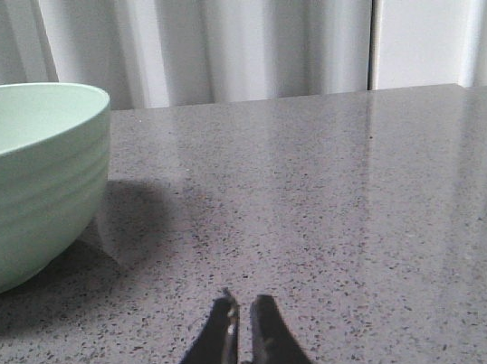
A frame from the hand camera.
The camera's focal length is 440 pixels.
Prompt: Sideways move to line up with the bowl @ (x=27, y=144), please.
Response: left: 3.7 in

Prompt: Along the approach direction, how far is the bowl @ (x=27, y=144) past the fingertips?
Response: 4.0 in

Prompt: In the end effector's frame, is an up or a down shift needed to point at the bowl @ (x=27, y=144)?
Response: up

